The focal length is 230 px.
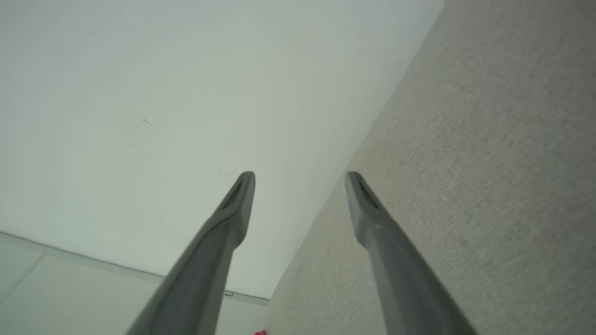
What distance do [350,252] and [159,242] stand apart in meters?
0.878

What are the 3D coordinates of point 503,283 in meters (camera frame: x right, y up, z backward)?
(0.133, -0.077, -0.140)

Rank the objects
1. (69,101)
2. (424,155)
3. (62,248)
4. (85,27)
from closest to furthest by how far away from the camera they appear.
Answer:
(424,155), (85,27), (69,101), (62,248)

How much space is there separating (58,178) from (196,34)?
727mm

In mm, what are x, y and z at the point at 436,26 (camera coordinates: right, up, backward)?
(203, 204, -323)

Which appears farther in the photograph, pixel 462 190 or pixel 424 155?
pixel 424 155

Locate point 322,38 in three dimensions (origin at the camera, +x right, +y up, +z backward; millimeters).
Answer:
(57, 293, -515)

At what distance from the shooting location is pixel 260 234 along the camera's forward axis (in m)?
0.852

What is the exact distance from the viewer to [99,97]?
1.955 ft

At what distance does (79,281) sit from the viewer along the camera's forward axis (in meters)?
0.879

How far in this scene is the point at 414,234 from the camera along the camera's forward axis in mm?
221

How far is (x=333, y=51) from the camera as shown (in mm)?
528

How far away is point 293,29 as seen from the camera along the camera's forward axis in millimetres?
507

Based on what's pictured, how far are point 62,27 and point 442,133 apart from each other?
825mm

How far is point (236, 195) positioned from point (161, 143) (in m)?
0.698

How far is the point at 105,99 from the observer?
1.968 feet

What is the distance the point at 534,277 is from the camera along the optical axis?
126mm

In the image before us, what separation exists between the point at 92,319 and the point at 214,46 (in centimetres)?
110.1

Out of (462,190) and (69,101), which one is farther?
(69,101)

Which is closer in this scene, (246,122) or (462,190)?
(462,190)

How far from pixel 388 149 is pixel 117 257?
3.918ft

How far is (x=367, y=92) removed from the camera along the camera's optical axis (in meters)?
0.574

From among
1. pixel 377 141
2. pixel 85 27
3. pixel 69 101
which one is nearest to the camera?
pixel 377 141
